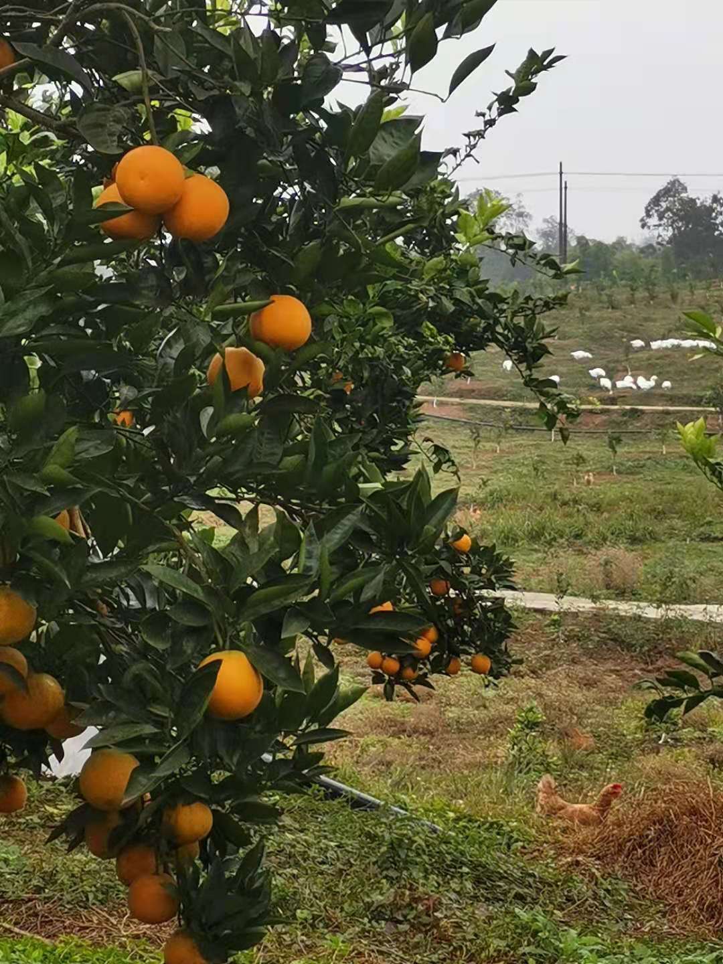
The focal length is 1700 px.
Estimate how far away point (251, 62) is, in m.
1.94
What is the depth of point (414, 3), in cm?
199.6
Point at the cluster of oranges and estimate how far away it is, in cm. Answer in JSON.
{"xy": [177, 821], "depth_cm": 192.9}
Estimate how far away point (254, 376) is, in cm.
203.4
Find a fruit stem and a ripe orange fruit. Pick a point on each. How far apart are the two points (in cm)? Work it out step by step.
Fruit stem: at (142, 76), depth ≈ 194.3 cm
Ripe orange fruit: at (149, 179), depth ≈ 188.2 cm
Offset in the image plane ≈ 12.9 cm
Depth offset = 194.3 − 188.2 = 6.1 cm
Total distance = √(offset in the image plane² + depth offset²) = √(12.9² + 6.1²) = 14.3 cm
